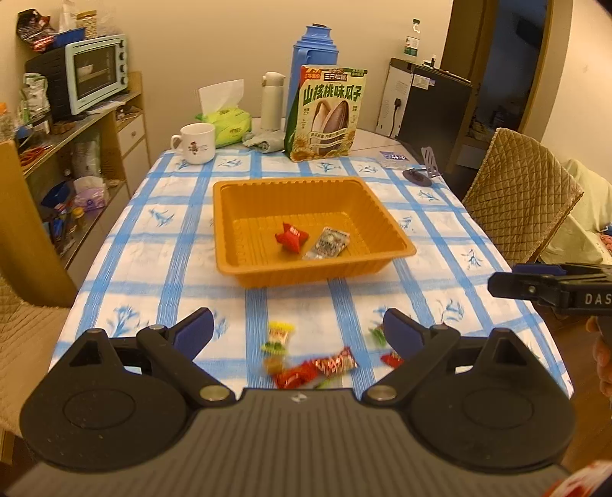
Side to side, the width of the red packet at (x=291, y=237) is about 4 centimeters.
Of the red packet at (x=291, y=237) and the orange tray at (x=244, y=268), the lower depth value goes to the orange tray.
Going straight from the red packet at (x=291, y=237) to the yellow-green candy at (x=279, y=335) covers 16 centimeters.
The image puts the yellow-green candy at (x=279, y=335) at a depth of 32 centimeters.
